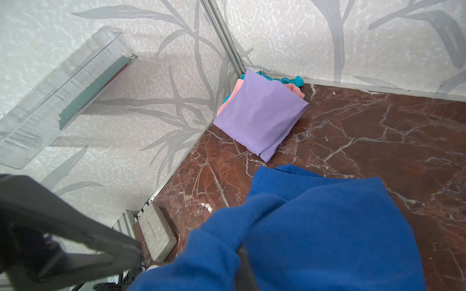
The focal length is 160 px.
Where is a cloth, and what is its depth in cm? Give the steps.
Position in the image: (258, 120)
Endpoints: (239, 142), (281, 83)
Span in the image = √((281 − 239)² + (142 − 83)²) = 72 px
Physical span ≈ 19.5 cm
Distance from the camera = focal length × physical span / span in the image = 160 × 19.5 / 72 = 43.3 cm
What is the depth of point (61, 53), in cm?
40.3
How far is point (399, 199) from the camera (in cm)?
28.9
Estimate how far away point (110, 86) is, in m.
0.487
